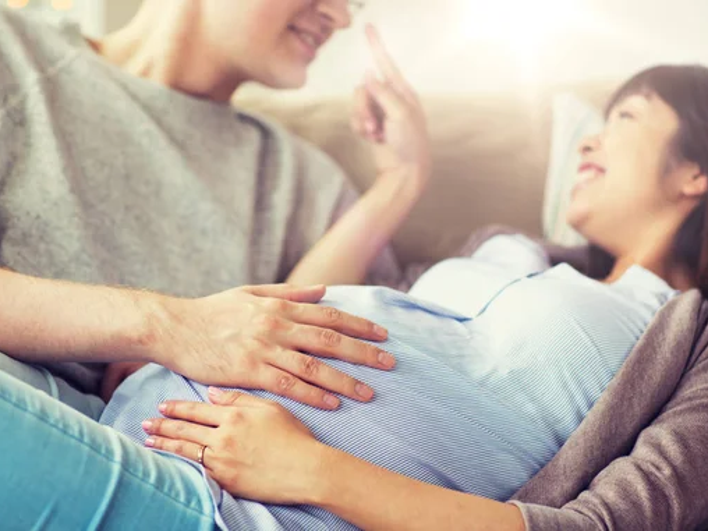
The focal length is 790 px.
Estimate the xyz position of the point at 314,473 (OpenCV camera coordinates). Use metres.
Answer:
(-0.04, 0.19, 0.73)

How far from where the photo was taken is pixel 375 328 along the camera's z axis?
893 mm

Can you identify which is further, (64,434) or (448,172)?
(448,172)

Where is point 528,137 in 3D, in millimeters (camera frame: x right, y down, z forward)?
(306, -225, 1384)

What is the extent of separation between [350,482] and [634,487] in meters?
0.28

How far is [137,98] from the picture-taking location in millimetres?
1234

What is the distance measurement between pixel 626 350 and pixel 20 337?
27.3 inches

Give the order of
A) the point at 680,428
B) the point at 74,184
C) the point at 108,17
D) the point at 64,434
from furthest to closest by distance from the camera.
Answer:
the point at 108,17 > the point at 74,184 > the point at 680,428 > the point at 64,434

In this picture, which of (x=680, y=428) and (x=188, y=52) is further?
(x=188, y=52)

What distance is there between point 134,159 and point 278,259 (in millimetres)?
273

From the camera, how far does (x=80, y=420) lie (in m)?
0.68

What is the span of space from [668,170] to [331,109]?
0.63 metres

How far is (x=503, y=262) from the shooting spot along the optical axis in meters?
1.19

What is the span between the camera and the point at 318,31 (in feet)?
4.39

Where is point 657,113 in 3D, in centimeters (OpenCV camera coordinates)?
(44, -22, 116)

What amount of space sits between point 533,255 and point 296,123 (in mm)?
575

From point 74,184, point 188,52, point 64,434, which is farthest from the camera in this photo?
point 188,52

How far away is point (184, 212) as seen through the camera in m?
1.21

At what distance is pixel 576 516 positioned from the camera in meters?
0.74

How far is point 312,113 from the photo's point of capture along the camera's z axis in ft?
4.95

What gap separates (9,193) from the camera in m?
1.04

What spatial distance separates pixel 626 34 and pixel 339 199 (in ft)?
1.81
